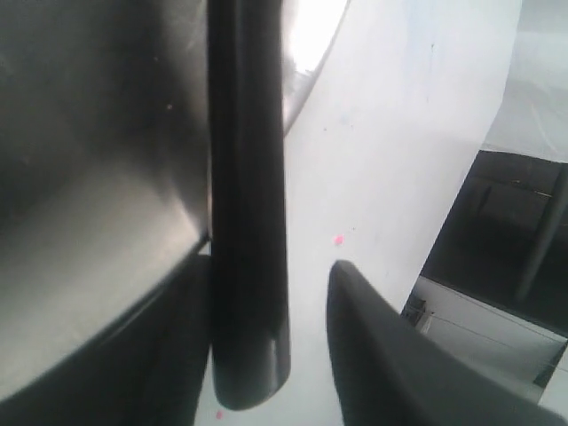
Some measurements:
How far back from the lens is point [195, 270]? 10.9 cm
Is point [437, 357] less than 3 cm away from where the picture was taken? no
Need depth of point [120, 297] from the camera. 11.0 cm
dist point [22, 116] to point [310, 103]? 11.5 cm
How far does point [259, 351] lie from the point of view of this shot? 11.2 cm
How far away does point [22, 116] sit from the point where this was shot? 8.0 cm
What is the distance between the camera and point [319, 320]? 25.9 cm
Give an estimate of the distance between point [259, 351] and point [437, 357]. 5.1 cm
